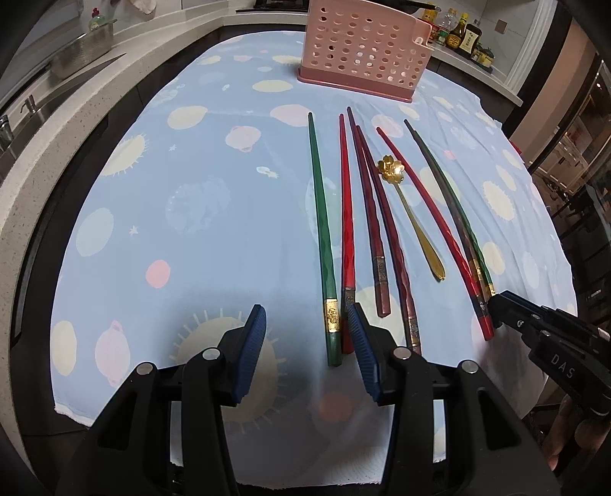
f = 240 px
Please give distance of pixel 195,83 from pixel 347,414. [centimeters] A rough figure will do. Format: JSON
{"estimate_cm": 41}
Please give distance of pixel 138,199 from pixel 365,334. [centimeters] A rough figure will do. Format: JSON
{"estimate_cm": 19}
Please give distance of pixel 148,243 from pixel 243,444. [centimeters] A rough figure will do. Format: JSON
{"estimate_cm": 15}
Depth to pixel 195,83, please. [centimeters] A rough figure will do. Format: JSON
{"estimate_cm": 25}
